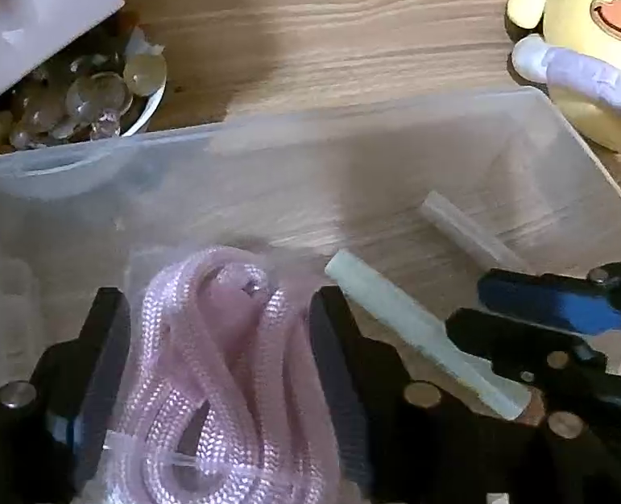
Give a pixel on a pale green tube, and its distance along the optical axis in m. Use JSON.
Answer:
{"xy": [415, 332], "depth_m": 0.204}

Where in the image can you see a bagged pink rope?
(221,404)

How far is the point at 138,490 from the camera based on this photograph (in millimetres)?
129

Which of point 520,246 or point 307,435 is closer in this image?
point 307,435

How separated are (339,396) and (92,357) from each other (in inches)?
1.96

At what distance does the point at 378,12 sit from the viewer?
0.304 m

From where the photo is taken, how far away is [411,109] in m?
0.188

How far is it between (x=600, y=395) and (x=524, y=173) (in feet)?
0.498

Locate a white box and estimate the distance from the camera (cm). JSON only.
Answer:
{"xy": [29, 18], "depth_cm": 14.2}

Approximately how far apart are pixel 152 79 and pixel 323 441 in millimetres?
161

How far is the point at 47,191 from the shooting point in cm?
15.0

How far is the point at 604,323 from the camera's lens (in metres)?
0.151

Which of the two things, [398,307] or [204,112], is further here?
[204,112]

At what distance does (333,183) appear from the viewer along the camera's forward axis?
0.216m

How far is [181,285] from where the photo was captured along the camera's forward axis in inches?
6.84

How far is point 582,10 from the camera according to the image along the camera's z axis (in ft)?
0.905

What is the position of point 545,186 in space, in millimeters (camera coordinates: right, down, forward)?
(120, -29, 230)

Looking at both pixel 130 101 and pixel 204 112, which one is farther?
pixel 204 112

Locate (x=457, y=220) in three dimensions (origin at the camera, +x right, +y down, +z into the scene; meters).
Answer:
(0.075, -0.014, 0.243)

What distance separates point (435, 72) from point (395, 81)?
0.135 feet
